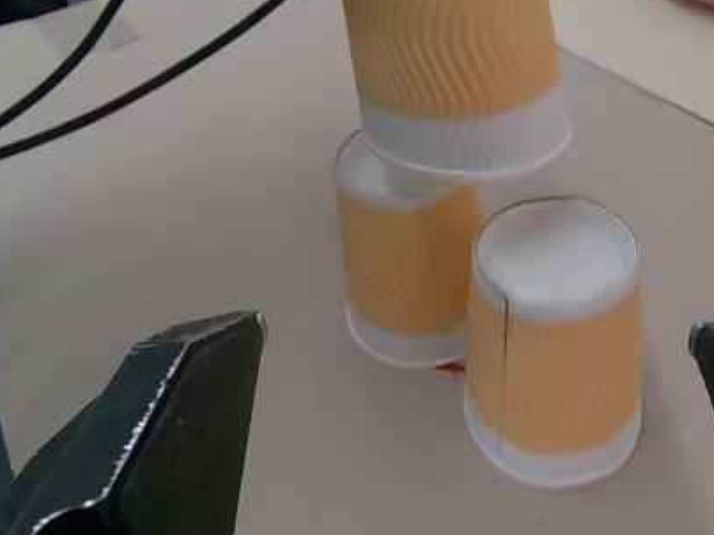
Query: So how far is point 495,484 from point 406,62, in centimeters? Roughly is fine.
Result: 15 cm.
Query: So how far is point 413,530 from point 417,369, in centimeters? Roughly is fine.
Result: 7 cm.
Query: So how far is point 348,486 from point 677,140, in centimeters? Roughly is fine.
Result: 28 cm.
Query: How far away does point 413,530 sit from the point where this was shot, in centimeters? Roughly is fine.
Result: 24 cm.
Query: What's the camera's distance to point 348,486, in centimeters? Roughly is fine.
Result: 26 cm.
